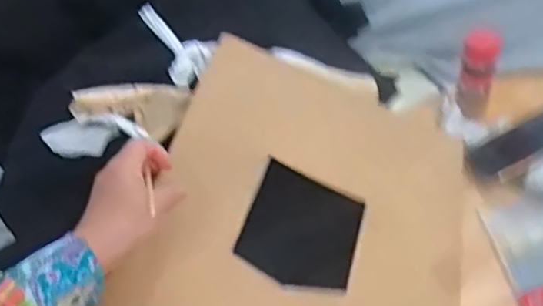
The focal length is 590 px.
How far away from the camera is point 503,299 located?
1.799 feet

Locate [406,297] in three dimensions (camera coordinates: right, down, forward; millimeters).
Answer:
(129, 138, 549)

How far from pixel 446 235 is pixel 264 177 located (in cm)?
19.8

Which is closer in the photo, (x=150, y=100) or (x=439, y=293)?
(x=439, y=293)

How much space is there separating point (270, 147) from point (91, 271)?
22.7 cm

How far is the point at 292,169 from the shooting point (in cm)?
61.3

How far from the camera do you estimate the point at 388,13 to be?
84.2 centimetres

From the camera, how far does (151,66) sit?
660mm

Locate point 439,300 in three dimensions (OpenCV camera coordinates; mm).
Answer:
(161, 142, 548)

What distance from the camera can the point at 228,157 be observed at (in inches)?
23.33

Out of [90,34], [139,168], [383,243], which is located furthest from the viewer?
[90,34]

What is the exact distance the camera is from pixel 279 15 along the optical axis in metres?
0.803

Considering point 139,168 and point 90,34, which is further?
point 90,34

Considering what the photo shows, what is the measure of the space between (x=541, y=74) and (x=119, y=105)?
1.763ft

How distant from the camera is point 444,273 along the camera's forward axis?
57.1 centimetres

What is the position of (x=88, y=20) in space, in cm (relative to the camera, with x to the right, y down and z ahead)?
(-23.0, -16.6, 77.6)

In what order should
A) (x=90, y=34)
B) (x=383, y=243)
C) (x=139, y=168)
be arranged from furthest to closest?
(x=90, y=34) > (x=383, y=243) > (x=139, y=168)

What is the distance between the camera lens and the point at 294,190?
0.606 metres

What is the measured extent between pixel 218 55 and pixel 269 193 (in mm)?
168

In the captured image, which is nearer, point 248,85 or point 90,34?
point 248,85

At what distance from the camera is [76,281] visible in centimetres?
45.9

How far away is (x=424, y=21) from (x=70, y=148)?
1.681 ft

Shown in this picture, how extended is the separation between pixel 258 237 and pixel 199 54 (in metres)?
0.225
